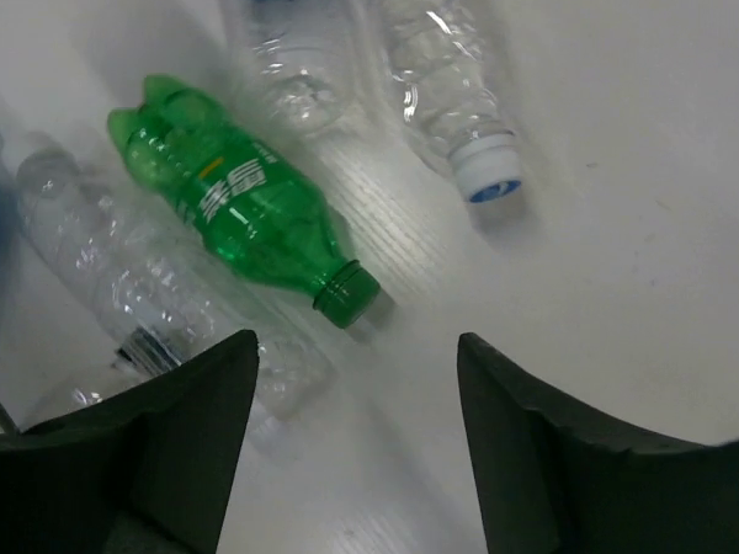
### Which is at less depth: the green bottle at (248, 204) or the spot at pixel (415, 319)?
green bottle at (248, 204)

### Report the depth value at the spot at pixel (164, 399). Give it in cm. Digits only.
9.1

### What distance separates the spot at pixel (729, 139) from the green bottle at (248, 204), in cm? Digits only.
23.9

